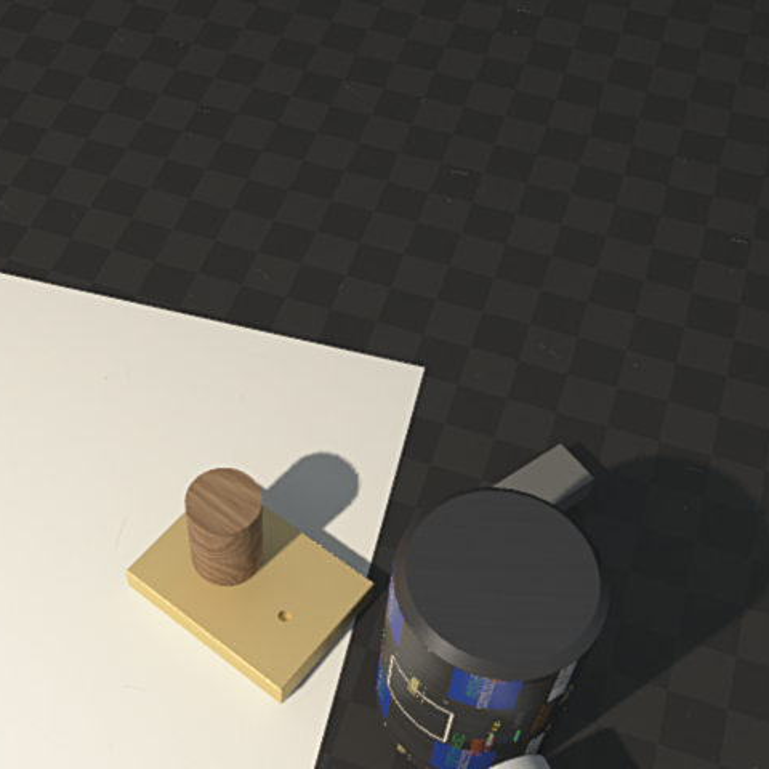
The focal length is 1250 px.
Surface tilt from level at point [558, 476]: 0 deg
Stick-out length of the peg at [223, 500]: 4.5 centimetres
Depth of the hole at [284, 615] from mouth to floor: 0.4 centimetres
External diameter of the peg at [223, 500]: 3.1 centimetres
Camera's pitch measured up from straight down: 37 deg
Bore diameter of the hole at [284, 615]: 0.5 centimetres
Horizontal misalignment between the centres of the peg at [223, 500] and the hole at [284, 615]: 3.8 centimetres
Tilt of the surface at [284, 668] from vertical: 89 deg
